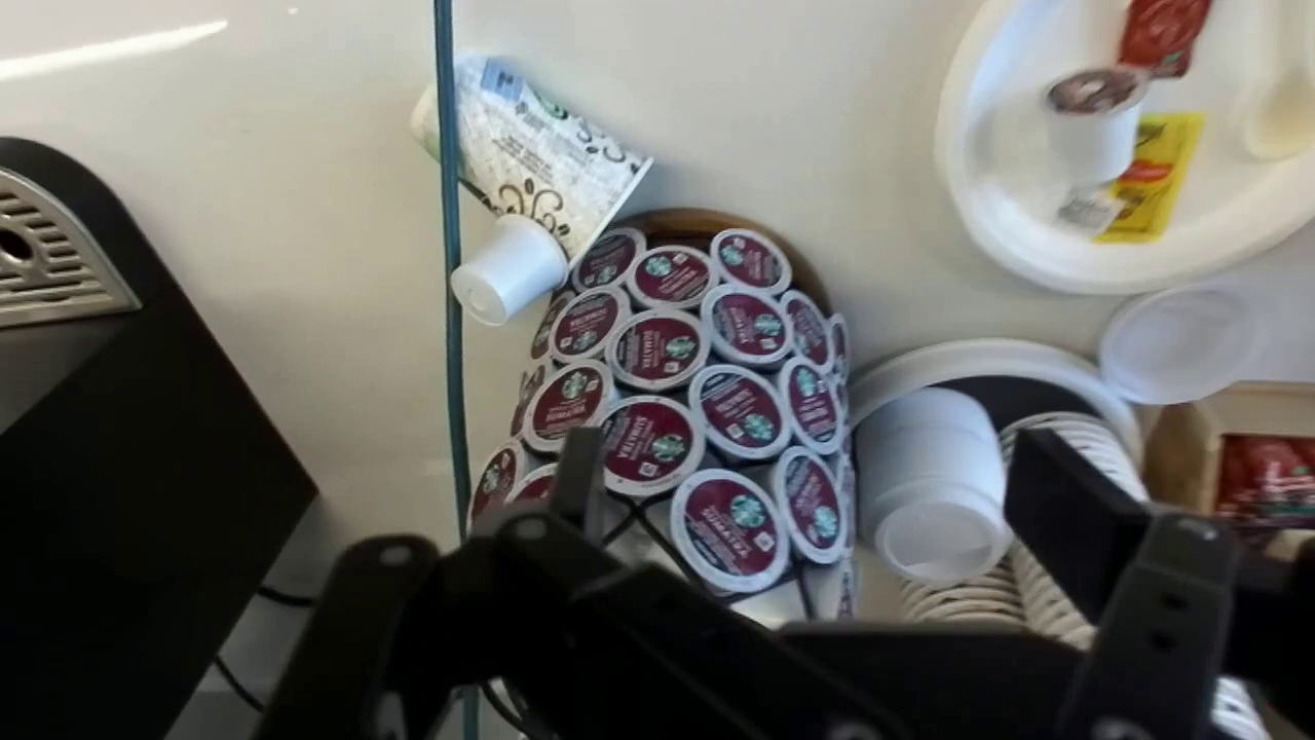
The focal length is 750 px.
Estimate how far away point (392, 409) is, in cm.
62.1
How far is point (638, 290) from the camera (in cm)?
40.0
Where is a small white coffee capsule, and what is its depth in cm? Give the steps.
Location: (509, 269)
Endpoints: (474, 316), (547, 232)
Apparent span = √((547 − 474)² + (316 − 232)²) = 111 px
Actual span ≈ 5.8 cm
Depth = focal length × actual span ÷ apparent span = 750 × 5.8 ÷ 111 = 39.2 cm
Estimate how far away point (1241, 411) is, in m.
0.492
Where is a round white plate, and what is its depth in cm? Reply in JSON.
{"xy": [966, 164], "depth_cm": 42.3}
